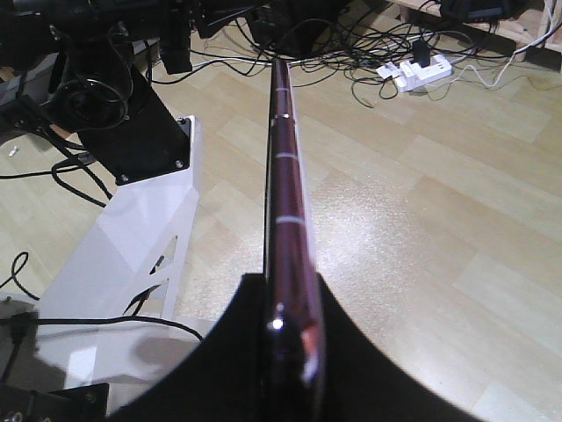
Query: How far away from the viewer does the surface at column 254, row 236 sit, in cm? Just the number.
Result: 134.4
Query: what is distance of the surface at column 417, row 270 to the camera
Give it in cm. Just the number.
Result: 116.3
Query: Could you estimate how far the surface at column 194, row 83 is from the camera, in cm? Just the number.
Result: 184.3
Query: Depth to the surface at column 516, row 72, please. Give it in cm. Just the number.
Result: 143.3
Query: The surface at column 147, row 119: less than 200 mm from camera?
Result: no
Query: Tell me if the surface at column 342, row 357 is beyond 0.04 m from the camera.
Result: yes
